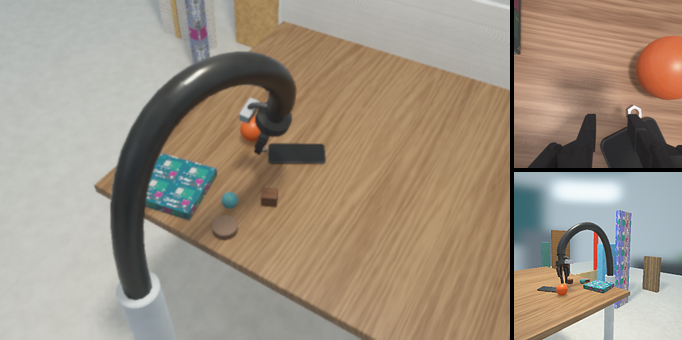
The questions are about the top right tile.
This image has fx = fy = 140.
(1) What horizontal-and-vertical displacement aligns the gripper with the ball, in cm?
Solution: Right by 5.1 cm, then up by 4.7 cm.
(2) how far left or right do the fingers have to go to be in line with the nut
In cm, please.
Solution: Right by 3.2 cm.
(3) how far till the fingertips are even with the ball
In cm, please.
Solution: 0.8 cm.
